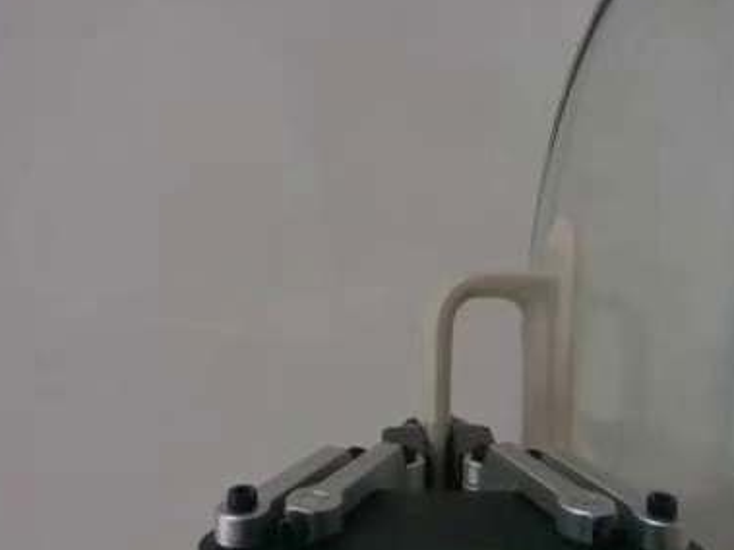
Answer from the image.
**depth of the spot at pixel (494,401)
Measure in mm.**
599 mm

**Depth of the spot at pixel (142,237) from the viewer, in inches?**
25.1 in

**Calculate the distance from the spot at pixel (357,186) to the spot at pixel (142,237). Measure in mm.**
218 mm

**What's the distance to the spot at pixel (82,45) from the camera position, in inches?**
24.3 in

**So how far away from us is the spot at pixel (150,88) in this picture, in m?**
0.616 m

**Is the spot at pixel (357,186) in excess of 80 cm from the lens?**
no

